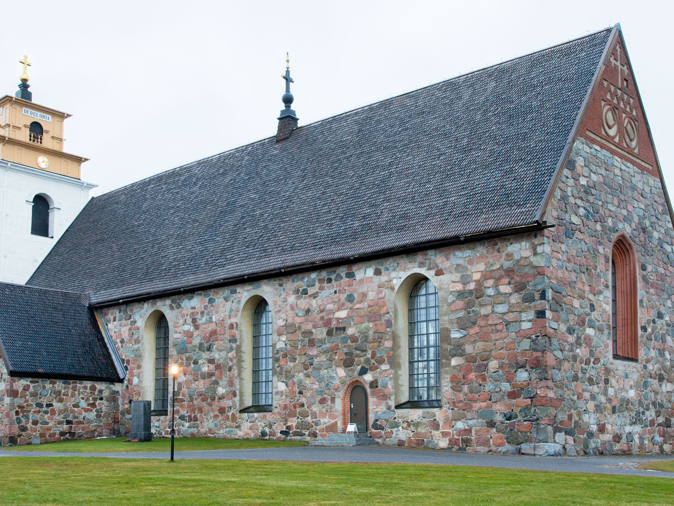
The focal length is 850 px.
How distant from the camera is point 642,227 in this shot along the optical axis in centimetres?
2367

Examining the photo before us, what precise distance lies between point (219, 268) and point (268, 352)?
10.1ft

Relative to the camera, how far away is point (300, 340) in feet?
78.0

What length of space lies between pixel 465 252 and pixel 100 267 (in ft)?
55.9

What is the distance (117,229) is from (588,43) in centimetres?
1979

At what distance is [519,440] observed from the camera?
18875mm

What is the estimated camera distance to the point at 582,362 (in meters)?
20.0

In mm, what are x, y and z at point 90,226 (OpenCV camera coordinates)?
(-10707, -1131, 36787)

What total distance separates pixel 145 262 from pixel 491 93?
1335cm

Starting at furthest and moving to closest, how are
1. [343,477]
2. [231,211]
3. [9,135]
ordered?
[9,135] → [231,211] → [343,477]

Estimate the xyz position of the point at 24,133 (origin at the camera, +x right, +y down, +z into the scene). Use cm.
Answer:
(-1440, -552, 3891)

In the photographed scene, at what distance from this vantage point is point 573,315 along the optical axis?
20.1 metres

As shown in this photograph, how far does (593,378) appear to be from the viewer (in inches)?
801

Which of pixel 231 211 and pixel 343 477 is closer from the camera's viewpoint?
pixel 343 477

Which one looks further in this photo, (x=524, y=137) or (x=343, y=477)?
(x=524, y=137)

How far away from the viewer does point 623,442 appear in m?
21.1

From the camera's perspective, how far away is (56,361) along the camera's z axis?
27.3 meters

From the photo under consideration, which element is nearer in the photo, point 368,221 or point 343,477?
point 343,477

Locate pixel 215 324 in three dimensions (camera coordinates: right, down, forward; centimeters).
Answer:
(-374, 220, 2630)

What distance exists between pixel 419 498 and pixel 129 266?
2163 cm

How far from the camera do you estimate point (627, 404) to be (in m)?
21.6

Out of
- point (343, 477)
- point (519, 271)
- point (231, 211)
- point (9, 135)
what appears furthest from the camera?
point (9, 135)

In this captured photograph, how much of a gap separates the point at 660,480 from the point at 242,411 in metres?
14.2
